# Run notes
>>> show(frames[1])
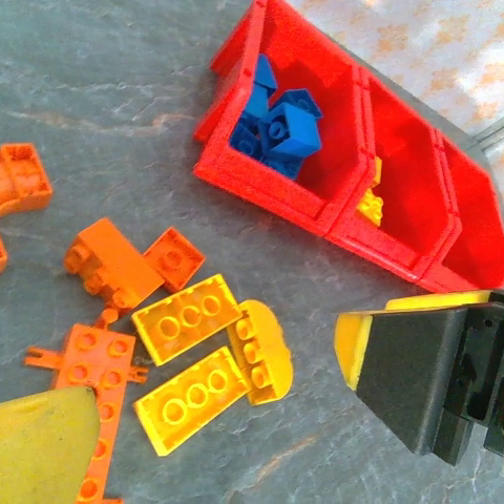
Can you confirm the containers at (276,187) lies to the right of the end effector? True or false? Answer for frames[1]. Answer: false
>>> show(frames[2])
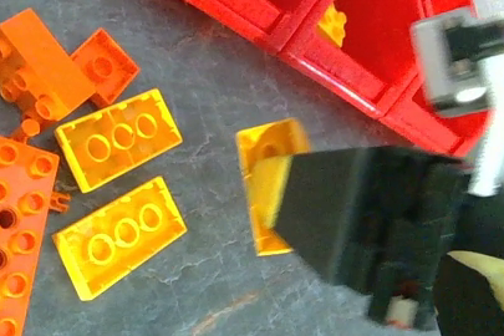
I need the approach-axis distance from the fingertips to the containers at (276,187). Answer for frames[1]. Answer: 23.2 cm
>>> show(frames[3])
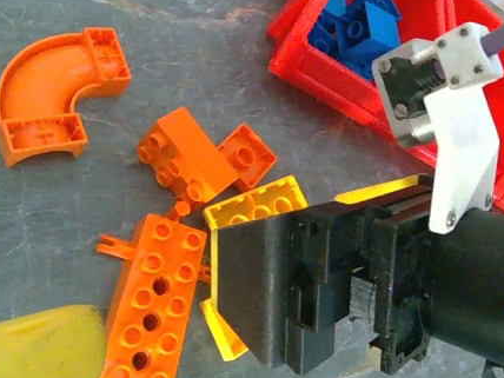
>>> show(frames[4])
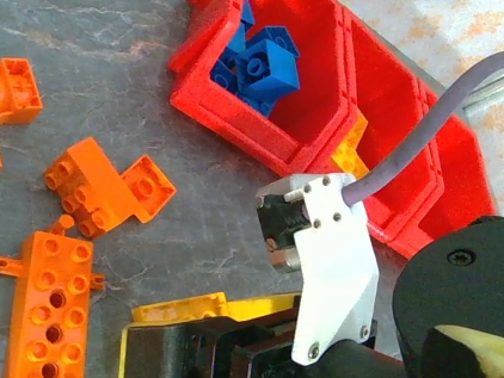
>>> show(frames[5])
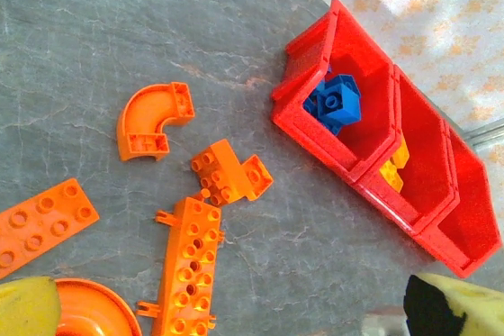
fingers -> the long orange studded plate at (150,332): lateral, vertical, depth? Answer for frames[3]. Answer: 7.7 cm left / 8.5 cm down / 7.7 cm forward
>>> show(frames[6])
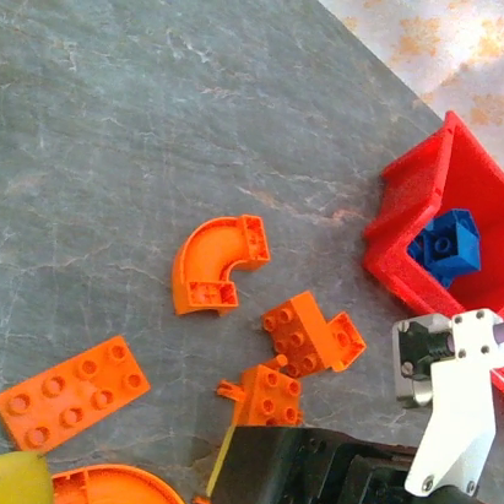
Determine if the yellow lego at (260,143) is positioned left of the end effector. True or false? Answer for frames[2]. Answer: false
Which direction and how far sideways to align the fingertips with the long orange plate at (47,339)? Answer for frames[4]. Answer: 6.5 cm left
